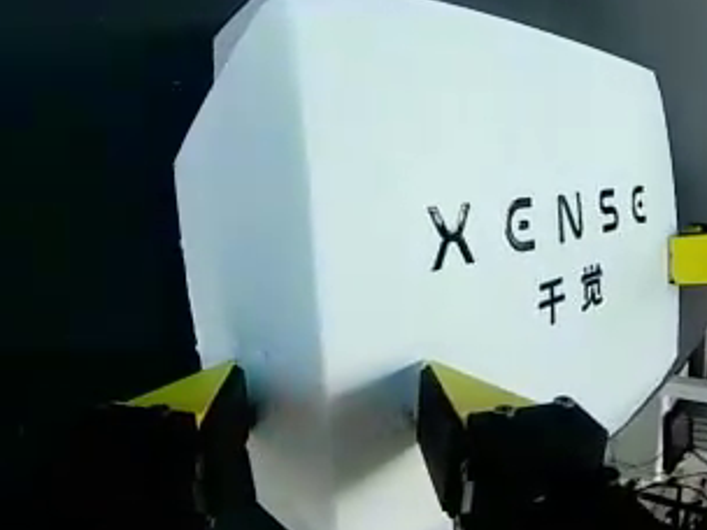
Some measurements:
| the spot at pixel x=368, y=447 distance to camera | 11.1 cm |
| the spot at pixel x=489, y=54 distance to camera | 12.3 cm |
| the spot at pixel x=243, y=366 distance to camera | 11.7 cm |
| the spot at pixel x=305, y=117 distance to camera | 9.4 cm |
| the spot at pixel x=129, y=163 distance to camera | 11.3 cm |
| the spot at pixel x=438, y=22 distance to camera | 11.2 cm |
